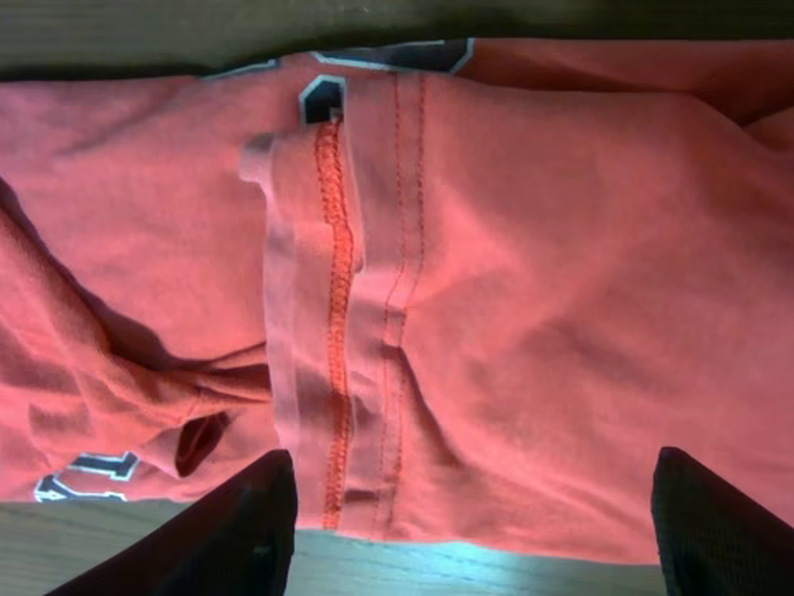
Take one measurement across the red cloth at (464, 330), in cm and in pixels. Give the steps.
Actual span ≈ 16.1 cm
Edges: (464, 57), (464, 538)
Apparent span = 538 − 57 = 481 px
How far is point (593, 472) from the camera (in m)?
0.173
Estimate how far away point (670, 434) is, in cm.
16.2
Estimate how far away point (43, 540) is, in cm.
26.1
